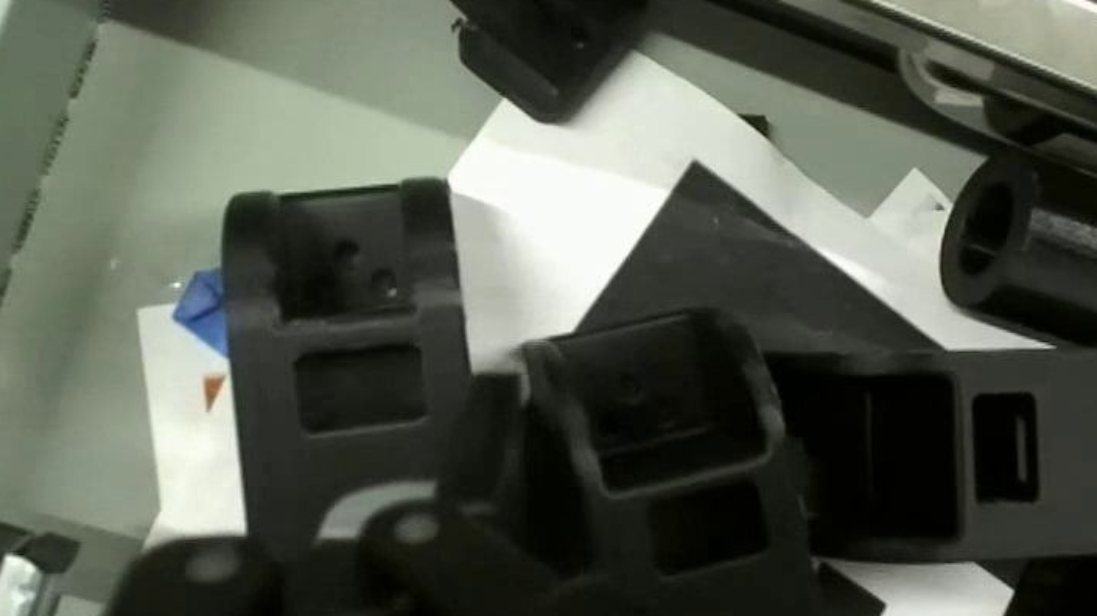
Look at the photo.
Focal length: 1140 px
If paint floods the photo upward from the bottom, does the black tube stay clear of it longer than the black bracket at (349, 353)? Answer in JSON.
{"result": "yes"}
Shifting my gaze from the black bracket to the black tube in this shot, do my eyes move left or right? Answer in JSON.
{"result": "right"}
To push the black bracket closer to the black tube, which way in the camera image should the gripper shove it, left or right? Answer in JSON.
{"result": "right"}
